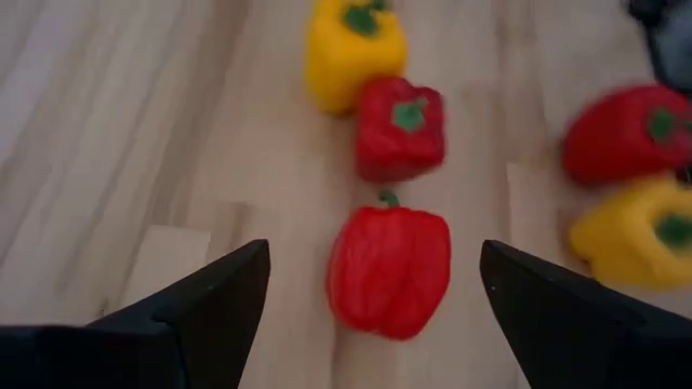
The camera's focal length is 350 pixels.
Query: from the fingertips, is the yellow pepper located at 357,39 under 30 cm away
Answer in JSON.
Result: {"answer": true}
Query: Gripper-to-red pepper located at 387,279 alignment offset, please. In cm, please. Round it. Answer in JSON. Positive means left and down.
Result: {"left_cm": -1, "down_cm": 5}
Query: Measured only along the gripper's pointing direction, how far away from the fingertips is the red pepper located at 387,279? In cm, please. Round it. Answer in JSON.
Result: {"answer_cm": 7}
